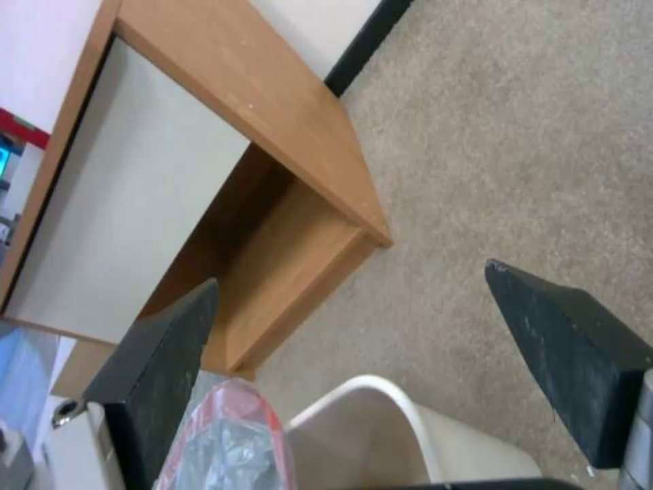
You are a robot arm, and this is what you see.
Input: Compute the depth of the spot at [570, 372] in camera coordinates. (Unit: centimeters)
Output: 8.2
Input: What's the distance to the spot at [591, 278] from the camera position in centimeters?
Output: 37.0
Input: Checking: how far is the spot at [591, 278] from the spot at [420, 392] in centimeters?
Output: 23.1
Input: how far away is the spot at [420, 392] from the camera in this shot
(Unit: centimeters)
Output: 46.6
